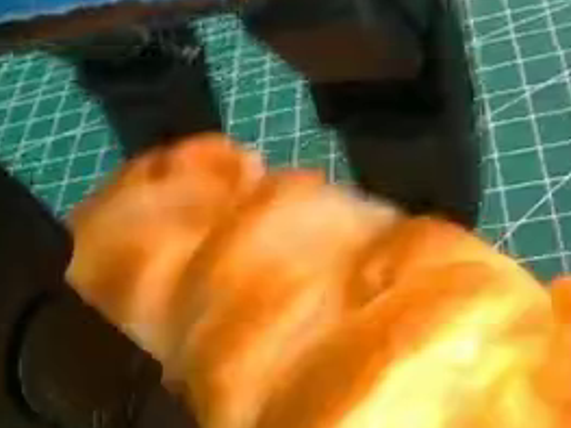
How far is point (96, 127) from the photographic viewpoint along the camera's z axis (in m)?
0.247

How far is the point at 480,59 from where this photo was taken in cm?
21.3

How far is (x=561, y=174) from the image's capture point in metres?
0.183

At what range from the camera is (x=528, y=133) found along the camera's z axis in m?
0.192

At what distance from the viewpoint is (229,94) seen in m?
0.237

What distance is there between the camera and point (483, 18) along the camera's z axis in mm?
222
